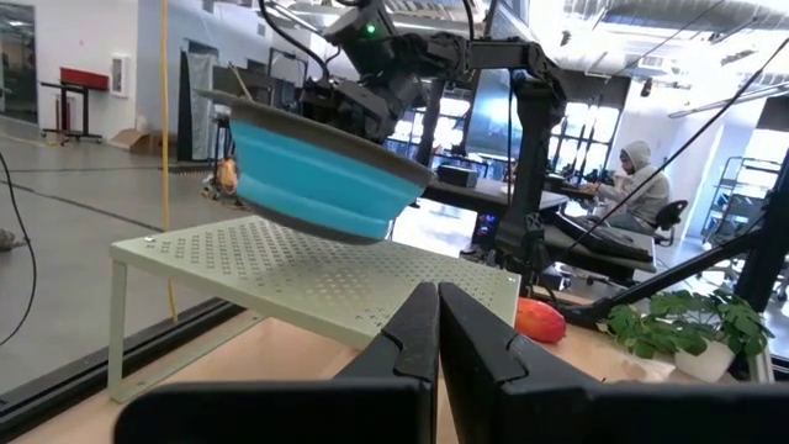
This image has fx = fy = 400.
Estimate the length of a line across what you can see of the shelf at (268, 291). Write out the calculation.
Physical size ~ 32.4 cm
Edge pixels: (110, 323), (445, 256)
Size in pixels = sqrt((445 - 110)**2 + (323 - 256)**2) = 342 px
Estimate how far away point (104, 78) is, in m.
5.171
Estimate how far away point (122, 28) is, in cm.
505.1
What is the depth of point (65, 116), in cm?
526.3
